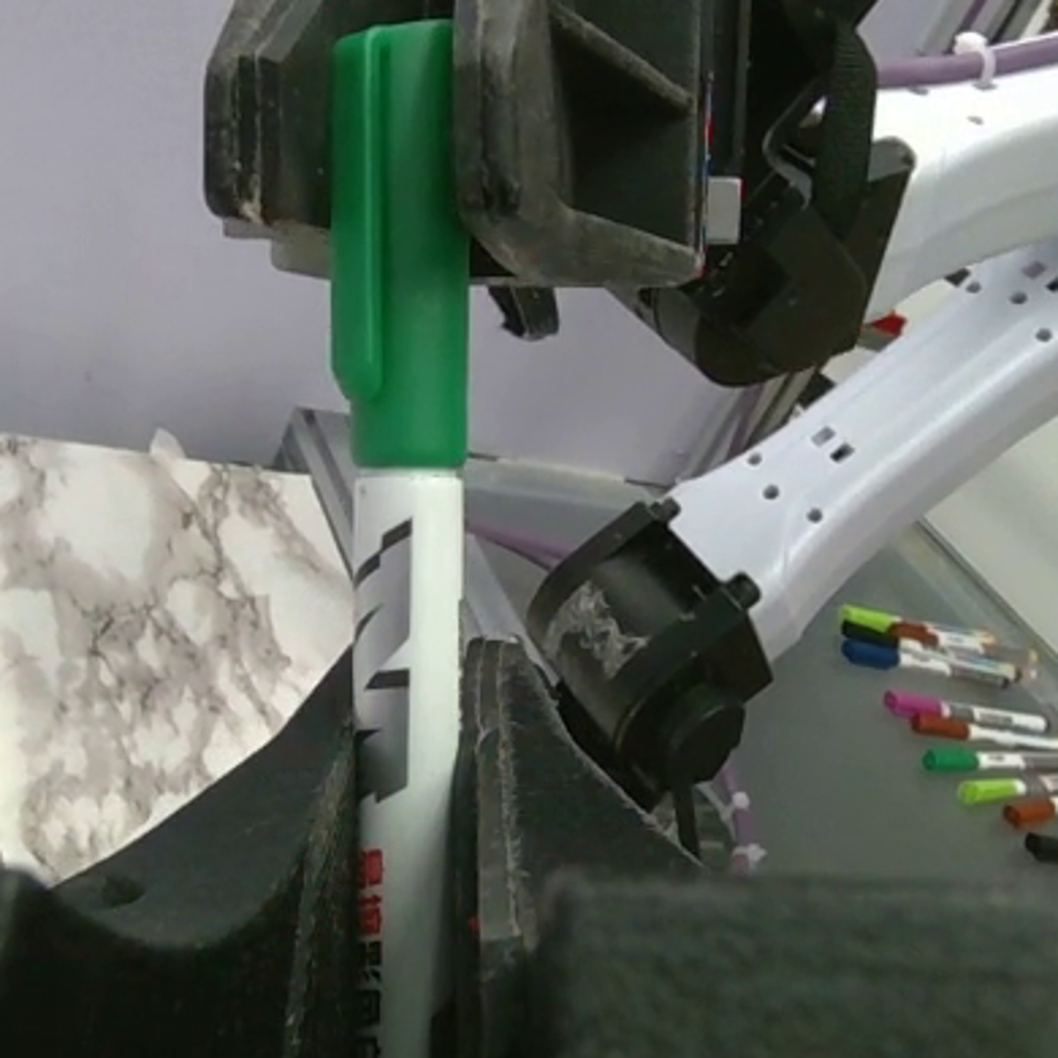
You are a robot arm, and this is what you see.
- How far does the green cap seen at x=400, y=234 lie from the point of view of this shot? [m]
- 0.102 m
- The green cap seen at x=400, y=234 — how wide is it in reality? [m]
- 0.012 m
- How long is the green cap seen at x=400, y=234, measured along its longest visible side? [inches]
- 1.5 in
